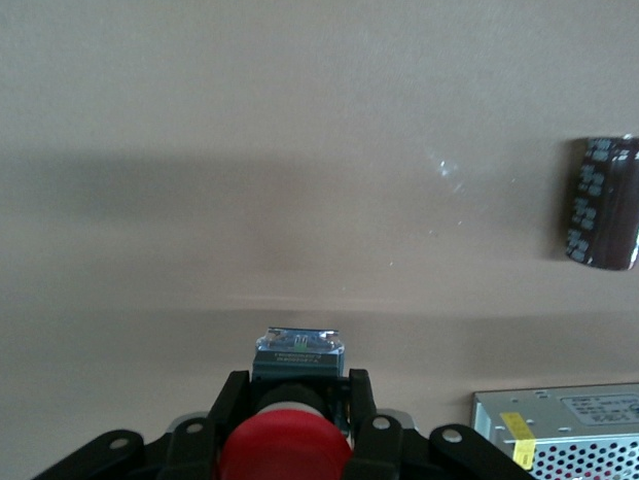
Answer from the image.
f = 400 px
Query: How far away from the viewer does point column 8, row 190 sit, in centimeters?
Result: 19.0
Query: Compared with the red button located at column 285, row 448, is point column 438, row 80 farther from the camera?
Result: yes
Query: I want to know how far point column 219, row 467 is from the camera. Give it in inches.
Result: 4.2
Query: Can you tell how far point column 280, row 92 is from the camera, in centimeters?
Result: 18.3
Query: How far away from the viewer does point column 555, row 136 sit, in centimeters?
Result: 19.3
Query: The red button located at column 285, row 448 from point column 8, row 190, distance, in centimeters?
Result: 18.1
